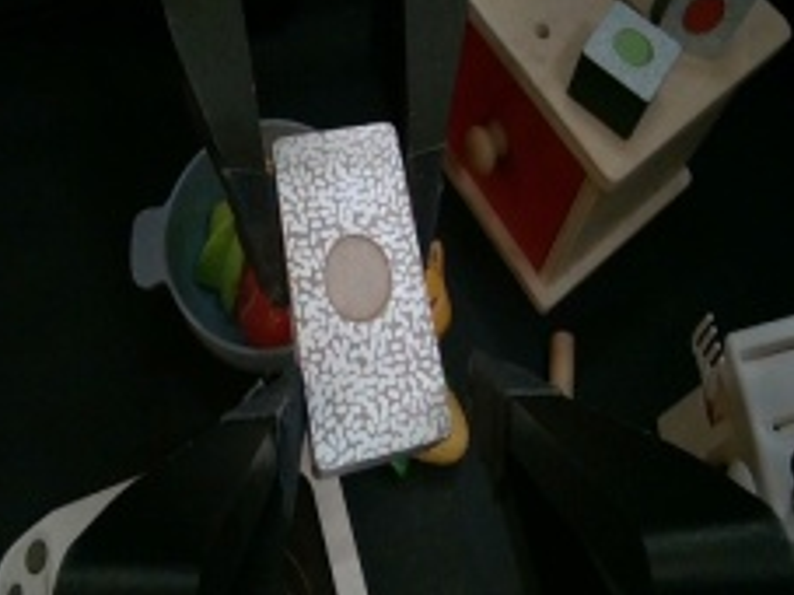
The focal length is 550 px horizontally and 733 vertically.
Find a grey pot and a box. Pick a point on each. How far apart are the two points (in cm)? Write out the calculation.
Grey pot: pixel (215, 243), depth ≈ 32.6 cm
Box: pixel (362, 281), depth ≈ 15.5 cm
Difference across the image ≈ 9.0 cm
Depth difference = 32.6 − 15.5 = 17.1 cm
Straight-line distance = √(difference across the image² + depth difference²) = √(9.0² + 17.1²) = 19.3 cm
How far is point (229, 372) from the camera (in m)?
0.346
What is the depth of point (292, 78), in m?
0.448
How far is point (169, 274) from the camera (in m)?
0.310
